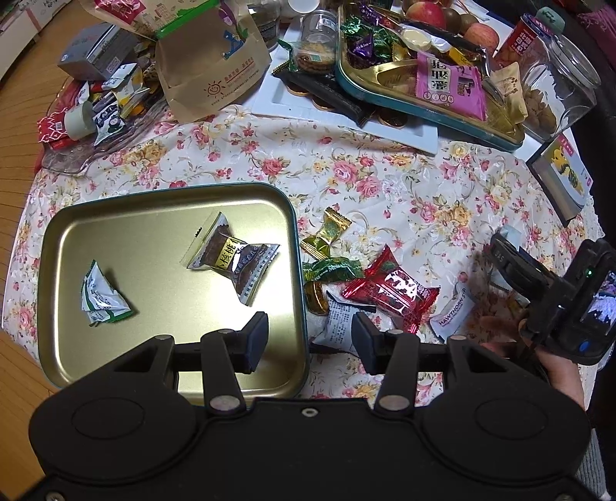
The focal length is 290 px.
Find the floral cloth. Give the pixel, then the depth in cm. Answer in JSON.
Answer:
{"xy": [346, 169], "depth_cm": 31.3}

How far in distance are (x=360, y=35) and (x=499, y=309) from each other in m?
0.375

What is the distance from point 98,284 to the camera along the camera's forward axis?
0.229 metres

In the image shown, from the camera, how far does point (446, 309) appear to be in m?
0.281

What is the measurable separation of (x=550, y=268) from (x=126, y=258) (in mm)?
550

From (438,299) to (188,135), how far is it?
336mm

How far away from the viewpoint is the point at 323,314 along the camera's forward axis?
26.2 centimetres

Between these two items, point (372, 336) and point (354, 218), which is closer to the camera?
point (372, 336)

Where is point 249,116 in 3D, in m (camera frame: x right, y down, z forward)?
(-0.072, -0.157, 0.305)

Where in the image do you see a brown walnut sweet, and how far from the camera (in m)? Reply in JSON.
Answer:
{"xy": [235, 262], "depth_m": 0.248}

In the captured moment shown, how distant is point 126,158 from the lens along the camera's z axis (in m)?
0.274

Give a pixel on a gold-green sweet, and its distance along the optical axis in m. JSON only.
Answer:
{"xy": [327, 231], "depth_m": 0.279}

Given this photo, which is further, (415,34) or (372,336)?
(415,34)

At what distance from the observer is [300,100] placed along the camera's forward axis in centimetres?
32.9

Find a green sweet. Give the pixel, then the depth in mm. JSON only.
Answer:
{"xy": [332, 267], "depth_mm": 265}

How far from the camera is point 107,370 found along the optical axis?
0.061 metres

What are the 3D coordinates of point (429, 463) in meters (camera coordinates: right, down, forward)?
(0.023, 0.041, 0.040)

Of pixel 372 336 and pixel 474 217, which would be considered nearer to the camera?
pixel 372 336

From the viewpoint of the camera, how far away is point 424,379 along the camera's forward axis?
0.267 metres

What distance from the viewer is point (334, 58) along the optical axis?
0.983 feet

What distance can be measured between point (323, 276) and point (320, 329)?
0.175 ft

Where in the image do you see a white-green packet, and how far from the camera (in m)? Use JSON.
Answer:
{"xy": [102, 298], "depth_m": 0.226}

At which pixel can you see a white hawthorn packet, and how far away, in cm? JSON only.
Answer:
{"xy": [452, 310], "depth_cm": 27.3}
